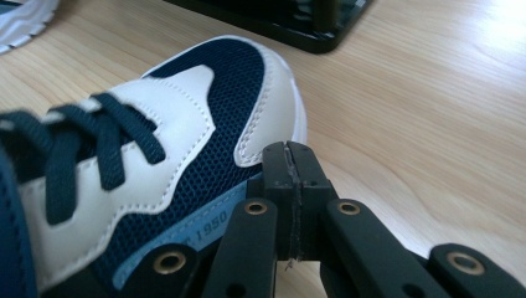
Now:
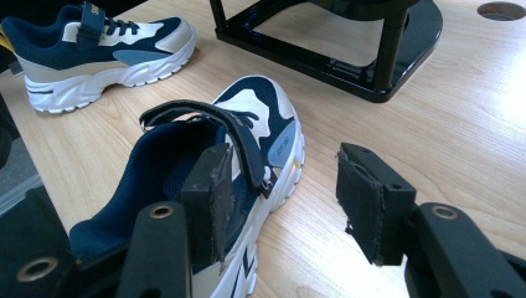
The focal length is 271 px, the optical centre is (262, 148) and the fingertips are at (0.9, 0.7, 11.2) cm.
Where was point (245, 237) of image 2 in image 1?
out of view
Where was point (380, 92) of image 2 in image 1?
[323, 36]
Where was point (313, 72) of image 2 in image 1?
[227, 16]
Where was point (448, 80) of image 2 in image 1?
[425, 8]
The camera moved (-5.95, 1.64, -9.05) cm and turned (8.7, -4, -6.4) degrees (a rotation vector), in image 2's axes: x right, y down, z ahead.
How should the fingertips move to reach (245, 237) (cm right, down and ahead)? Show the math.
Same point in image 1: out of view, so can't triangulate
Depth ≈ 15.9 cm
Right of the camera = (x − centre x) × depth / focal length = (245 − 262) × 15.9 / 271 = -1.0 cm
Down from the camera = (y − centre y) × depth / focal length = (237 − 148) × 15.9 / 271 = 5.2 cm
Offset = (right, down, depth) − fingertips = (-1.0, 5.2, 15.9) − (0.9, 0.7, 11.2) = (-1.9, 4.5, 4.7) cm
Between the fingers? no
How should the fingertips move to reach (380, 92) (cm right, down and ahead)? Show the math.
Same point in image 1: (323, 36)
Lens distortion: small
With the camera's turn undone = (323, 36) rotated by (-8.7, 4, 6.4) degrees = (349, 88)
Parallax in x = 349 − 380 = -31 px
Pixels from centre = 349 − 262 = 87 px
Depth = (focal length × move right − pixels from centre × move ahead) / parallax = (271 × (-5.95) − 87 × (-9.05)) / (-31) = (-1612.45 − (-787.35)) / (-31) = -825.1 / (-31) = 26.6 cm
Right of the camera = (x − centre x) × depth / focal length = (380 − 262) × 26.6 / 271 = 11.6 cm
Down from the camera = (y − centre y) × depth / focal length = (92 − 148) × 26.6 / 271 = -5.5 cm
Offset = (right, down, depth) − fingertips = (11.6, -5.5, 26.6) − (0.9, 0.7, 11.2) = (10.7, -6.2, 15.4) cm
Between the fingers? no
